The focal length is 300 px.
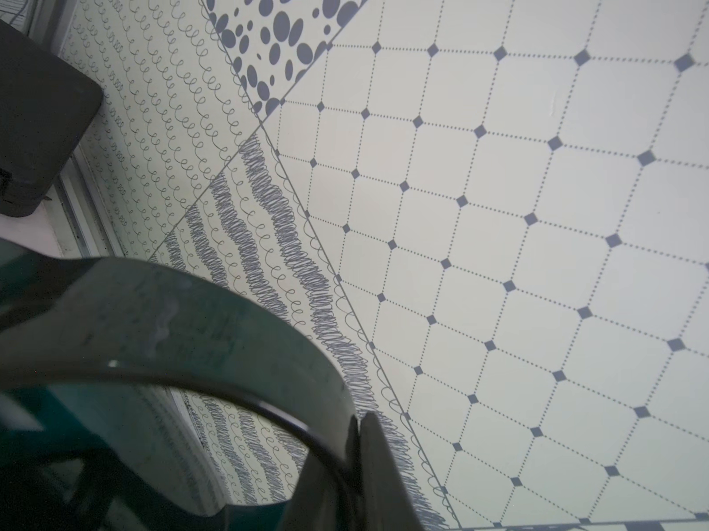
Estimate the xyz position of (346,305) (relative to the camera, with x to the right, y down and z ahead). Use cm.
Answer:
(-0.7, 3.2, 25.4)

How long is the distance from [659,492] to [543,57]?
24.0 cm

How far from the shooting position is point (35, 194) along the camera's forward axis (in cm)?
28.2

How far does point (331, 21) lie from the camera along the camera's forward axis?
0.22 metres

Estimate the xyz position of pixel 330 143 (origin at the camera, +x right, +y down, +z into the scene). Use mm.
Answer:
(-19, -92, 237)

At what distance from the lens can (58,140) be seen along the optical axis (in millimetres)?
305

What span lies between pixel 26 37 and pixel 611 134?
56.1cm

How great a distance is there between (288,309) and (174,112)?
0.792 ft

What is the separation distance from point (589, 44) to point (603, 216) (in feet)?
0.28

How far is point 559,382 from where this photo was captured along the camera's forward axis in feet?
0.63

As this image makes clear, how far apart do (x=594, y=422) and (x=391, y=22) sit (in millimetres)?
272

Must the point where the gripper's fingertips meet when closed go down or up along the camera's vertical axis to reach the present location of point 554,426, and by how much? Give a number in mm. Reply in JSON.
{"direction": "down", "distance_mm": 48}

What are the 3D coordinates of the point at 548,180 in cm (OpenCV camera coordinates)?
(11.3, -4.6, 17.6)

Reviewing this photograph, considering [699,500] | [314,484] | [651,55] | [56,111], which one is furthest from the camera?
[56,111]

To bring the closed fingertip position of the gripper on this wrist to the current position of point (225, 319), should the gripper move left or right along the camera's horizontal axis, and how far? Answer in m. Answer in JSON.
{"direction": "left", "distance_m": 0.025}

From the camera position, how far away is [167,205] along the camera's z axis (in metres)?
0.35

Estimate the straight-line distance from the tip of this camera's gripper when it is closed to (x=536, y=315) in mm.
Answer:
151

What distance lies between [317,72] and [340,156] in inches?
2.58

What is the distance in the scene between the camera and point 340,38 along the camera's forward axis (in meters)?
0.22

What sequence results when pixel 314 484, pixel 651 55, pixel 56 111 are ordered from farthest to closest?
pixel 56 111
pixel 651 55
pixel 314 484

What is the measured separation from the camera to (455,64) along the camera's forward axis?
7.41 inches

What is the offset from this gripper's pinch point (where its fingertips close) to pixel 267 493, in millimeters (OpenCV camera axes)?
(-99, 198, 252)

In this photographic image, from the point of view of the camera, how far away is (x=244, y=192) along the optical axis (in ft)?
0.95

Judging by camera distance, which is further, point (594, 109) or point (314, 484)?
point (594, 109)

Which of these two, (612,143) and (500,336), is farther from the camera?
(500,336)

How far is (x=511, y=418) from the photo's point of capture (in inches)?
8.18
